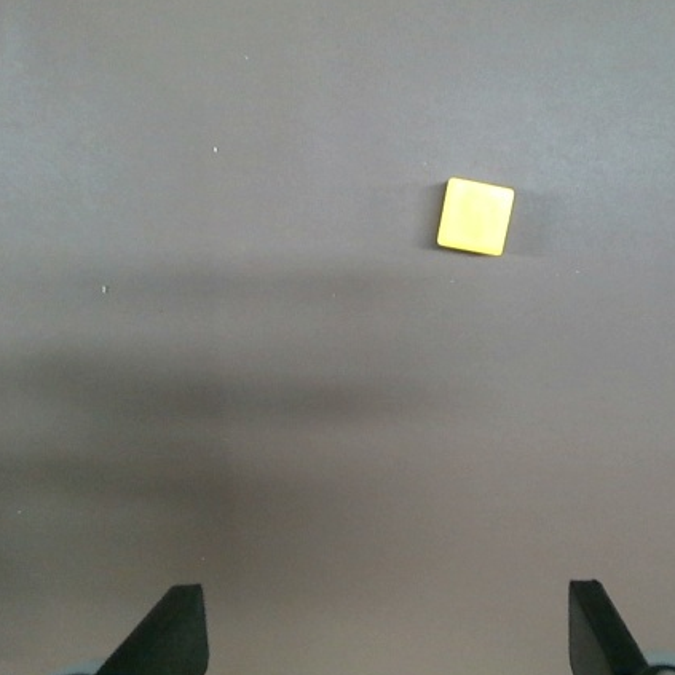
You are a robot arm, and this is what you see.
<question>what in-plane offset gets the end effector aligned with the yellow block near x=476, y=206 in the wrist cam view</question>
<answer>Right by 49 millimetres / up by 144 millimetres</answer>
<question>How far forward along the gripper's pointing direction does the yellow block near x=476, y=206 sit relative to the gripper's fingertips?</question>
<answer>314 millimetres</answer>
